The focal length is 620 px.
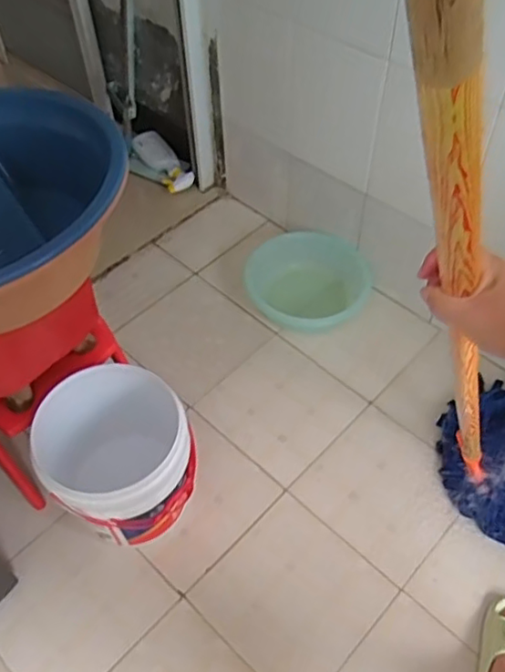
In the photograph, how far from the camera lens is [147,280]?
1.850 metres

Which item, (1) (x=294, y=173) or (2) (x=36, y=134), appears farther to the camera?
(1) (x=294, y=173)

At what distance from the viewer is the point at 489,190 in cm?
116.6

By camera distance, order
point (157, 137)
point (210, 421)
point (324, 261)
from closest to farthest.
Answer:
point (210, 421) → point (324, 261) → point (157, 137)

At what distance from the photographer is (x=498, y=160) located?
1.114 meters

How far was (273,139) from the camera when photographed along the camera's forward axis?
1.645 m

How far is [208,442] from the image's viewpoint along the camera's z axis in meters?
1.393

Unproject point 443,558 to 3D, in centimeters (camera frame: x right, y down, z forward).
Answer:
(39.0, 45.5, 125.0)

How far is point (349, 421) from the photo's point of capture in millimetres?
1446

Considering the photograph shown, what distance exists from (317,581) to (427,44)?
1.165 metres

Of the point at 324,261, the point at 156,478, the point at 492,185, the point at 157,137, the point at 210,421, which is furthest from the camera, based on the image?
the point at 157,137

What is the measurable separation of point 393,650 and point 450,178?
108.4 cm

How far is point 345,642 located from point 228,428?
512 mm

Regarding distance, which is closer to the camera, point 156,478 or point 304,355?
point 156,478

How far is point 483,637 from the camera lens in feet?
3.794

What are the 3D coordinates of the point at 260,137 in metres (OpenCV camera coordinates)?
(0.021, -0.531, 1.663)

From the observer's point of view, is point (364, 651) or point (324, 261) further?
point (324, 261)

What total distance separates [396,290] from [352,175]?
0.345 metres

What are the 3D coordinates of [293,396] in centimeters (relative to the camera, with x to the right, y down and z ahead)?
(9.8, 14.7, 149.2)

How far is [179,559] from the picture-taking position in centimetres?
125.1

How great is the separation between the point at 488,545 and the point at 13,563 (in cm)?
96.8

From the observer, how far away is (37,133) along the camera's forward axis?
105.5cm

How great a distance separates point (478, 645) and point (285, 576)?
382 mm
